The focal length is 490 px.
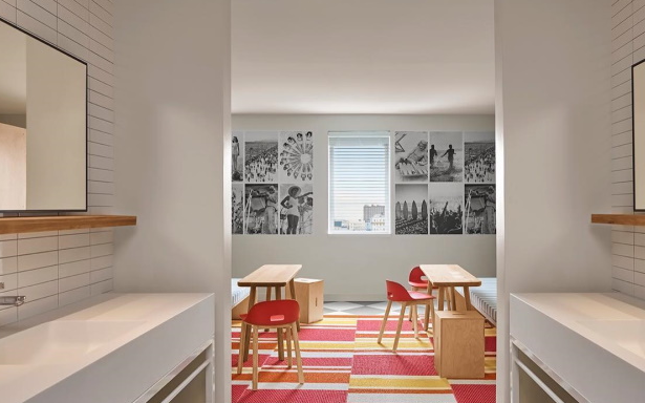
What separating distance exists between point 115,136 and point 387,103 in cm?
412

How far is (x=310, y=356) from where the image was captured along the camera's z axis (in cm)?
448

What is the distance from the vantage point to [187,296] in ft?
7.89

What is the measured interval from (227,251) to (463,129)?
5.10 m

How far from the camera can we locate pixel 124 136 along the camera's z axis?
102 inches

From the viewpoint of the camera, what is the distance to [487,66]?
4505mm

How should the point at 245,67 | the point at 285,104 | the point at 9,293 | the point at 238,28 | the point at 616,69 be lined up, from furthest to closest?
1. the point at 285,104
2. the point at 245,67
3. the point at 238,28
4. the point at 616,69
5. the point at 9,293

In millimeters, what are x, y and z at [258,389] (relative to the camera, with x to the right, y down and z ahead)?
(-476, 1418, 3674)

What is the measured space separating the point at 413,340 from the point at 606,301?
2.96m

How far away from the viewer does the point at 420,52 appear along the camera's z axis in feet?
13.6

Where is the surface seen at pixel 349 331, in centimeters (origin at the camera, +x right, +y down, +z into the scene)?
(31, 143, 532)

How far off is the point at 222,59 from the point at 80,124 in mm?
737

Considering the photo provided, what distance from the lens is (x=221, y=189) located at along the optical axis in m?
2.52

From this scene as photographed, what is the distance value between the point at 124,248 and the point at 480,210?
17.6ft

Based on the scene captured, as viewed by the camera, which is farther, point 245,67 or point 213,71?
point 245,67

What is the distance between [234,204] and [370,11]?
4.26 meters

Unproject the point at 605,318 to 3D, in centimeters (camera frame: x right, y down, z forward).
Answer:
(112, 46, 183)

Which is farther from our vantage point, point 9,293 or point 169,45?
point 169,45

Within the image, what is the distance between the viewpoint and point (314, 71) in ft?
15.7

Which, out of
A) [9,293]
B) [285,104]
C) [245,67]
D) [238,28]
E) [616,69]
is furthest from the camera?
[285,104]

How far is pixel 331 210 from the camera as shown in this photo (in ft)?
23.1

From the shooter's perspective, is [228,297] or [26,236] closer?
[26,236]

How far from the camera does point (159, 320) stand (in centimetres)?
187
